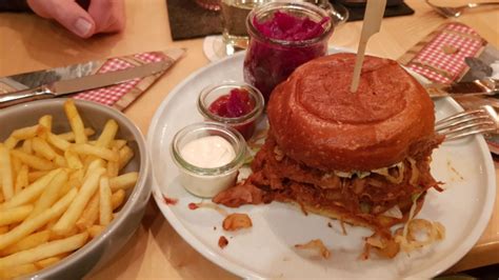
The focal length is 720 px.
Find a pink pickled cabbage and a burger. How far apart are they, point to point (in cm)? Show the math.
Pink pickled cabbage: pixel (281, 56), depth ≈ 56.3 cm
Burger: pixel (344, 144), depth ≈ 46.9 cm
Gap in the image plane ≈ 7.8 cm
Depth gap = 56.3 − 46.9 = 9.4 cm
Distance = √(gap in the image plane² + depth gap²) = √(7.8² + 9.4²) = 12.2 cm
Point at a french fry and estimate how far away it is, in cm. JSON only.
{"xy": [79, 203], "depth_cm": 45.3}
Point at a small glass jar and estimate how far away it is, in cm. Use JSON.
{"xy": [213, 174], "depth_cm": 50.0}
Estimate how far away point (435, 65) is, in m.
0.63
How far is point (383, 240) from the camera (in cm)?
48.1
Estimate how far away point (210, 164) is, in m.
0.51
